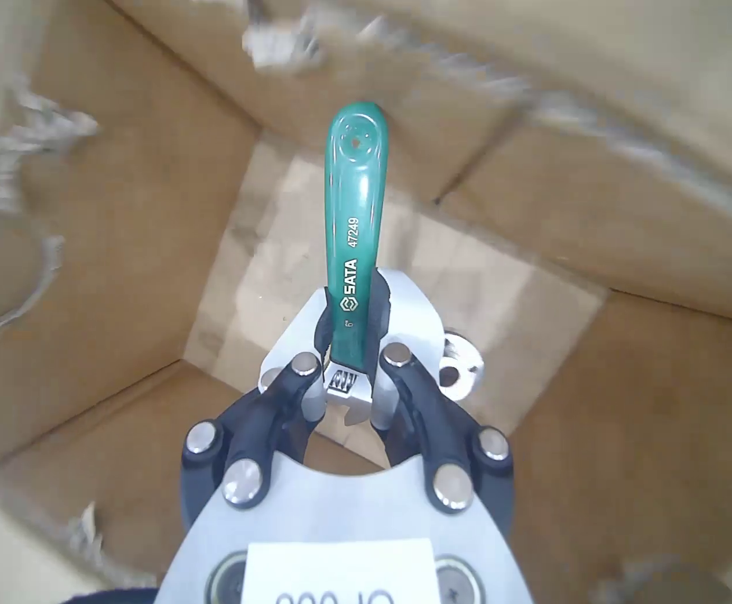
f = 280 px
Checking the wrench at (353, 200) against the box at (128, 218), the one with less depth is the wrench.
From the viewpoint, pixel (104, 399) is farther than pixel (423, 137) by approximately 2.9 in.
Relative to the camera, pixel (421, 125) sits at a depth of 4.1 in.
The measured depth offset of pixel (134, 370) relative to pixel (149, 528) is 2.7 in.
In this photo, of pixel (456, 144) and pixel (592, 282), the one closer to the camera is pixel (456, 144).
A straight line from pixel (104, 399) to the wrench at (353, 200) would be 8.9 in long.
